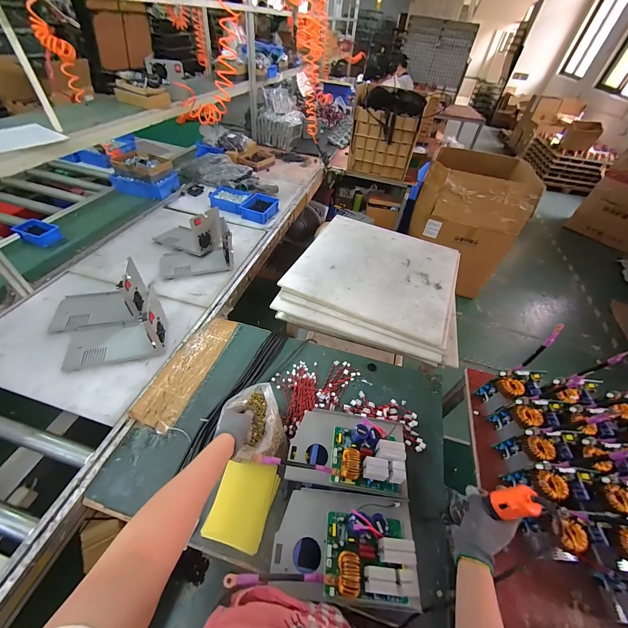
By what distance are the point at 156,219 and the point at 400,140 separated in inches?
64.39

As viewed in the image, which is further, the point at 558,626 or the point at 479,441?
the point at 479,441

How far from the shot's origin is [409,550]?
1.643 feet

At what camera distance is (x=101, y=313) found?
38.33 inches

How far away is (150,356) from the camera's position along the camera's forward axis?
0.888m

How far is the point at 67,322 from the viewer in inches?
36.59

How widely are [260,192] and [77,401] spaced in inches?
53.65

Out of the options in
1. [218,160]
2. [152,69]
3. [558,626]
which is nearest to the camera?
[558,626]

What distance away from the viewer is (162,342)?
2.871ft

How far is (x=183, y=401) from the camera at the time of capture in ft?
2.652

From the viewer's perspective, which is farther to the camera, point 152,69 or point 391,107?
point 391,107

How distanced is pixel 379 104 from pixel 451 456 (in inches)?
82.47

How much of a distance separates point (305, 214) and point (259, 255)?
1.084 m

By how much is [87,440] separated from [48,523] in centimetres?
38.0

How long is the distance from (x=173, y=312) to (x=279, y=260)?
1426 millimetres

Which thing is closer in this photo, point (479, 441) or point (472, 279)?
point (479, 441)

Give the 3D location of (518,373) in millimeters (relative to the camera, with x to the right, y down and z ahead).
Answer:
(519, 151, 712)

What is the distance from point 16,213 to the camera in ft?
6.123

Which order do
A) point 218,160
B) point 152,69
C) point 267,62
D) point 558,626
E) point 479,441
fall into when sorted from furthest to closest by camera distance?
point 267,62, point 218,160, point 152,69, point 479,441, point 558,626

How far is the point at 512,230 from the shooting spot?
191.3cm

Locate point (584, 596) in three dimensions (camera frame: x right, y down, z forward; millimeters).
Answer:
(531, 553, 550)

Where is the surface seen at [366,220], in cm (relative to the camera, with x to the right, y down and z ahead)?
(43.8, -78.6, 236.0)

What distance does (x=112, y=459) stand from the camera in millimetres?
682
